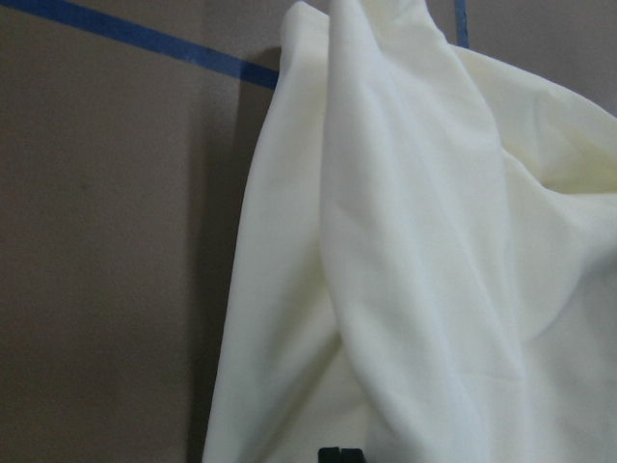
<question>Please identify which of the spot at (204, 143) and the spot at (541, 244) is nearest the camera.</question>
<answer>spot at (204, 143)</answer>
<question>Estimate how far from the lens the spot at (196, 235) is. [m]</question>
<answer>0.174</answer>
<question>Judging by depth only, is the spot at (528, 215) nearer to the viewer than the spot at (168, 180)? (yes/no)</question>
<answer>no</answer>
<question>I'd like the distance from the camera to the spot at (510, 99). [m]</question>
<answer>0.265</answer>
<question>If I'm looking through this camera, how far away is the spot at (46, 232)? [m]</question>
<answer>0.150</answer>
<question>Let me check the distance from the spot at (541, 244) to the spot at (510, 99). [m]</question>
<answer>0.087</answer>
